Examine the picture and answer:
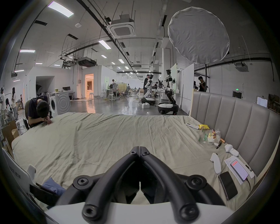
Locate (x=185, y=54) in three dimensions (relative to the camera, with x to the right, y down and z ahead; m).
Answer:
(0.642, -0.821, 0.877)

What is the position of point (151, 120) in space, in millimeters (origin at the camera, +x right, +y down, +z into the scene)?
(121, 94, 863)

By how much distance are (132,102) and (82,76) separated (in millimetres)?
5785

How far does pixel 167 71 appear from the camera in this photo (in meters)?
2.496

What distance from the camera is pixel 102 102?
4918 millimetres

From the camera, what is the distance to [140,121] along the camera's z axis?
84.6 centimetres

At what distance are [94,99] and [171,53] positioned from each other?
6966 millimetres

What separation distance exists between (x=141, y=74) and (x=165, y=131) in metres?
7.204

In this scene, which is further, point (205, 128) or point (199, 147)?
point (205, 128)

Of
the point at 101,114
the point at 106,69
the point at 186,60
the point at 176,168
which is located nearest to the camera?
the point at 176,168

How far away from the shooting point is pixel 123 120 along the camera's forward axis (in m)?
0.842

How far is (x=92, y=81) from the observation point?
6405 mm

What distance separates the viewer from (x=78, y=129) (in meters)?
0.584

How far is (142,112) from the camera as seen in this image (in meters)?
3.043

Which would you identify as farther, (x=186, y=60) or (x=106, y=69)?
(x=106, y=69)

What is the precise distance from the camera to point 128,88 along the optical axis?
22.124ft

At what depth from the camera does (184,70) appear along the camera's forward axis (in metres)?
2.820

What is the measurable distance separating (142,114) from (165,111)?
0.767 metres

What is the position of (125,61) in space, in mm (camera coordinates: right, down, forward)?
(-1413, -4734, 6766)

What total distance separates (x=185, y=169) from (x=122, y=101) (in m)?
5.394

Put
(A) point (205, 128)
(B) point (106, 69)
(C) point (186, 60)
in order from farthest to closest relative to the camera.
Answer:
(B) point (106, 69) → (C) point (186, 60) → (A) point (205, 128)

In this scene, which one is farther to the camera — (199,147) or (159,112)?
(159,112)

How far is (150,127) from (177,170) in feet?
1.482
